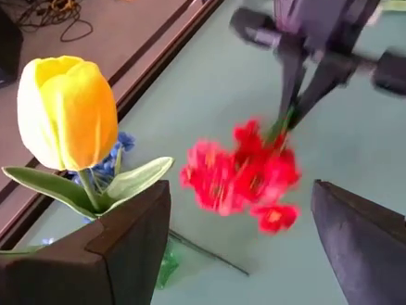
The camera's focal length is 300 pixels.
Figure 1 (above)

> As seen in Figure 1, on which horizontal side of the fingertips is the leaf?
Left.
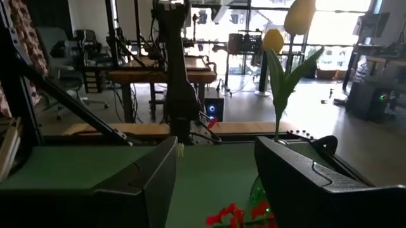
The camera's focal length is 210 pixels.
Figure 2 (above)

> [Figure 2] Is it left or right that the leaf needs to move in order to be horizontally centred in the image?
Left.
